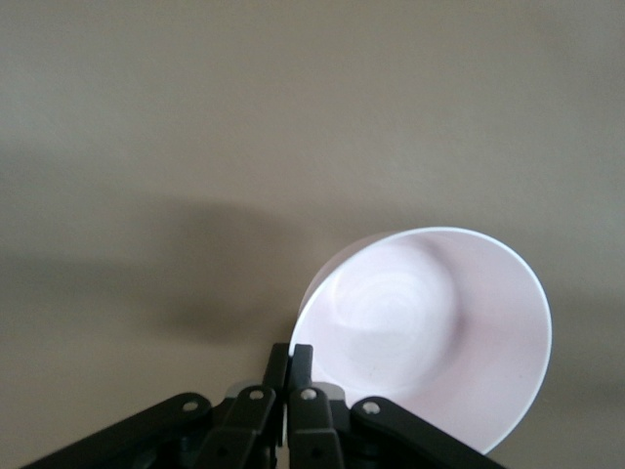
Q: Is point (574, 169) more than 290 mm from where the picture was taken?
A: Yep
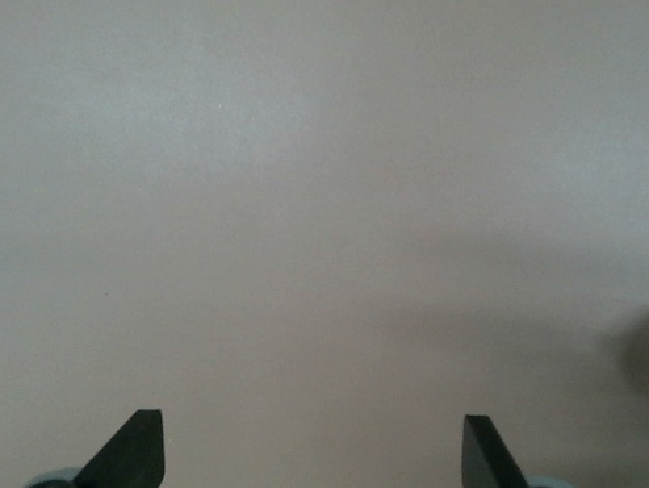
Q: Is point (581, 355) more than 400 mm from where the picture was taken?
A: Yep
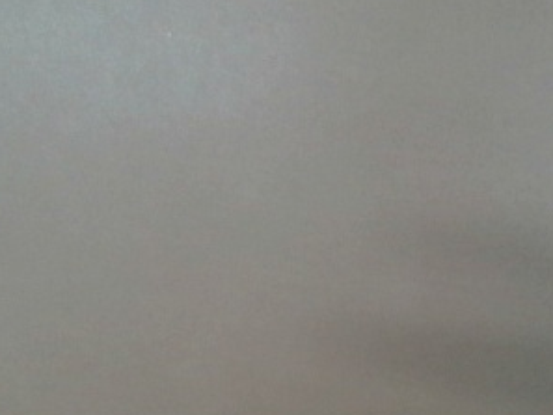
Q: Is point (34, 389) more than 370 mm from where the picture was taken?
A: Yep
